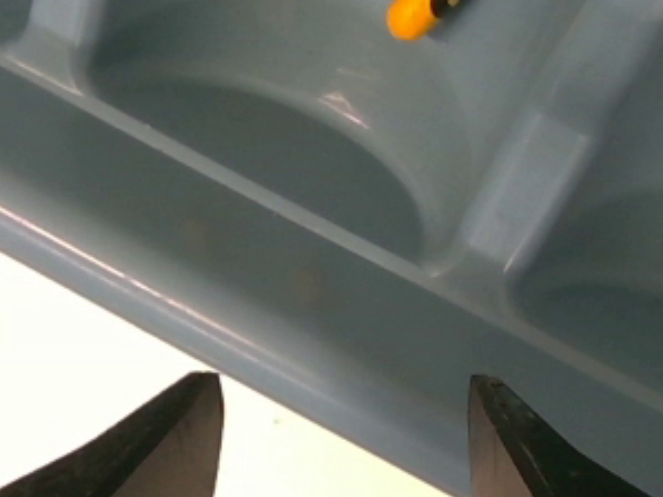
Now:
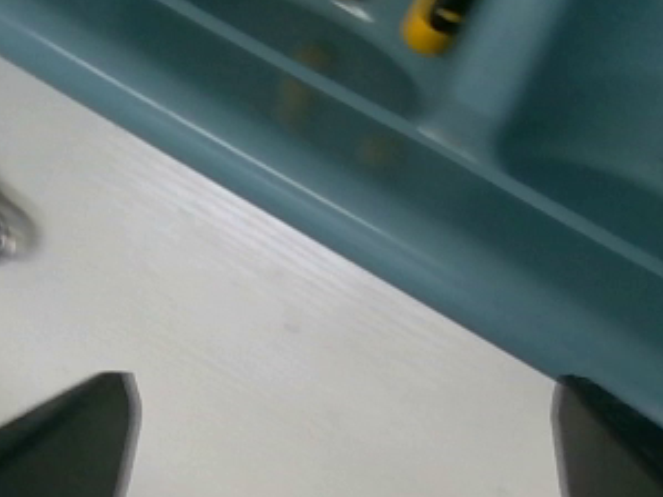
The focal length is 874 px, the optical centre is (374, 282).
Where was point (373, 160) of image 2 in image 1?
[383, 333]
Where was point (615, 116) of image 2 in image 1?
[632, 229]
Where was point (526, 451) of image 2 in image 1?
out of view
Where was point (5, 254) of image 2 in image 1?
out of view
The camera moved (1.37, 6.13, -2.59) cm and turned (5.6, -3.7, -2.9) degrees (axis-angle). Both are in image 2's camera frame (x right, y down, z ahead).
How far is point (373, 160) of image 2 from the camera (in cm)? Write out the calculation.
Same point in image 1: (383, 333)
Lens distortion: small
Corrected for the turn = (383, 333) rotated by (-5.6, 3.7, 2.9) degrees = (435, 422)
Shift in y = 422 − 160 = 262 px
Pixels from centre = 422 − 282 = 140 px
Depth = (focal length × move down − pixels from centre × move ahead) / shift = (874 × 6.13 − 140 × (-2.59)) / 262 = (5357.62 − (-362.6)) / 262 = 5720.22 / 262 = 21.8 cm
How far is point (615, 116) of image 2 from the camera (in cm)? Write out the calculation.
Same point in image 1: (632, 229)
Lens distortion: small
Corrected for the turn = (632, 229) rotated by (-5.6, 3.7, 2.9) degrees = (695, 329)
Shift in y = 329 − 116 = 213 px
Pixels from centre = 329 − 282 = 47 px
Depth = (focal length × move down − pixels from centre × move ahead) / shift = (874 × 6.13 − 47 × (-2.59)) / 213 = (5357.62 − (-121.73)) / 213 = 5479.35 / 213 = 25.7 cm
